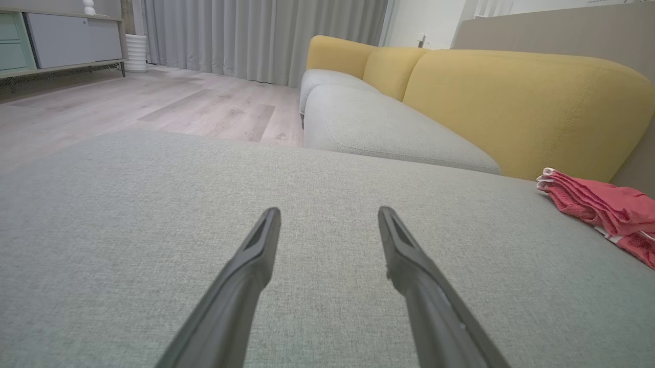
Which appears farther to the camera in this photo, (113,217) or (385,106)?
(385,106)

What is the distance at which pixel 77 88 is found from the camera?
5.997 ft

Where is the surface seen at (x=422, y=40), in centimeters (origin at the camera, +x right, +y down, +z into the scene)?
(83.8, -138.0, 217.6)

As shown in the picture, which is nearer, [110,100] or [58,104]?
[58,104]

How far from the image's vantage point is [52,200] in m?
0.23

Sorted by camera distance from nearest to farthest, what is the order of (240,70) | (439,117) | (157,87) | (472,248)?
(472,248)
(439,117)
(157,87)
(240,70)

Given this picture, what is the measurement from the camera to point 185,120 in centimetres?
159.0

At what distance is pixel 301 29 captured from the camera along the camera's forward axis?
10.714ft

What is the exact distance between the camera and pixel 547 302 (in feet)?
0.73

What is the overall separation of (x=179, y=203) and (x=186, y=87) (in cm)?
270.4

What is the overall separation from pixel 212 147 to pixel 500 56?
43.68 inches

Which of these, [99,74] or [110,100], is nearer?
[110,100]

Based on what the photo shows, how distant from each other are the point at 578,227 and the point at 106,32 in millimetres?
3176

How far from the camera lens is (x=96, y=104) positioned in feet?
5.18

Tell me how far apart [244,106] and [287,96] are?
0.86m

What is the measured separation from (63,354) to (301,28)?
389.3 centimetres

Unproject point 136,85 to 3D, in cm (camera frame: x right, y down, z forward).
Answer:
(-172.2, -99.8, 218.4)

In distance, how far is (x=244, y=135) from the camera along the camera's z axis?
1.53 meters

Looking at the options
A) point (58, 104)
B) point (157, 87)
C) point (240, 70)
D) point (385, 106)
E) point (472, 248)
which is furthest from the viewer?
point (240, 70)

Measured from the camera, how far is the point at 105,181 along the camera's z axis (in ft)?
0.88

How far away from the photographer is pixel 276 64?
3.43 metres

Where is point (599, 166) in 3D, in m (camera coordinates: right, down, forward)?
(0.796, -0.085, 0.693)

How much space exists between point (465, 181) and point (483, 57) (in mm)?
895
